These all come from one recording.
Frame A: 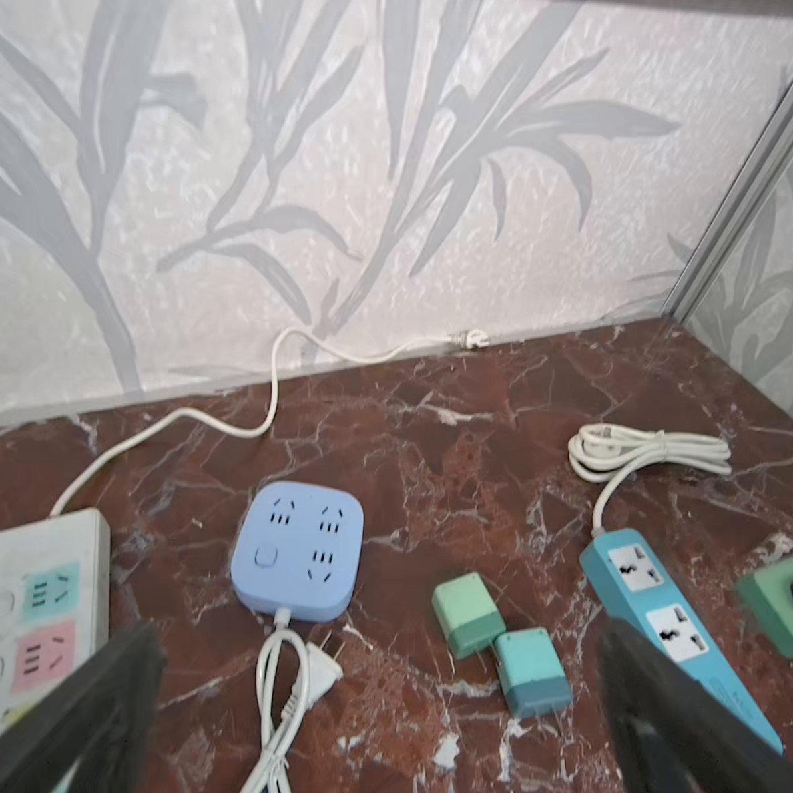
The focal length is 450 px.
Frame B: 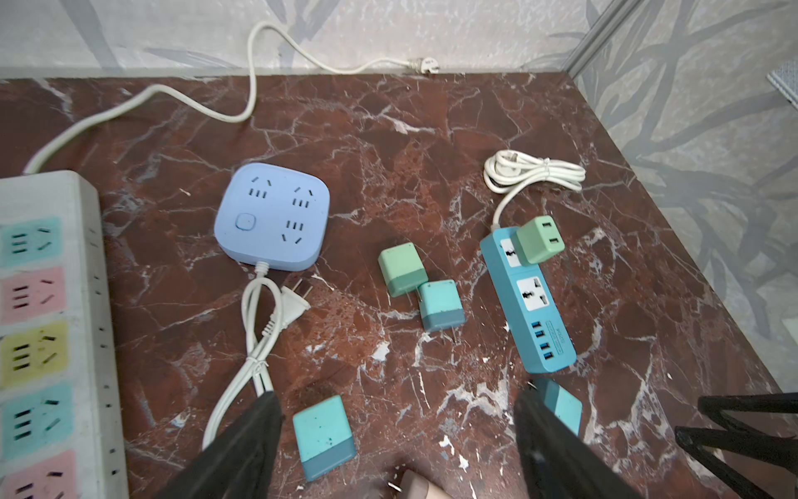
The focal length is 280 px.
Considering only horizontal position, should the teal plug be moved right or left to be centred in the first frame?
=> left
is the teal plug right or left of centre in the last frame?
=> right
